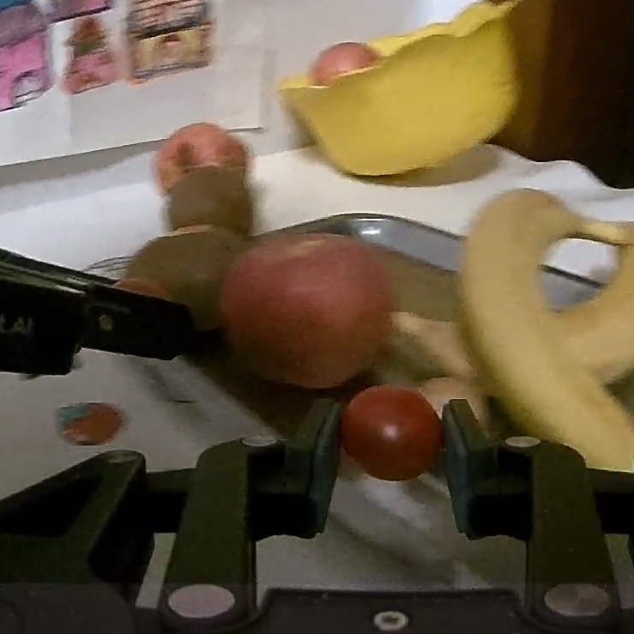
Prompt: Would shoving the banana at (547, 365) leftward bring it closer to the middle of the picture?
Response: yes

Prompt: To put the banana at (547, 365) dead centre, is aiming the camera a bit more to the right the correct fix?
Response: yes

Prompt: Should a centred tool travel away from or towards the left side of the frame to grab the yellow bowl at (437, 94)?
Response: away from

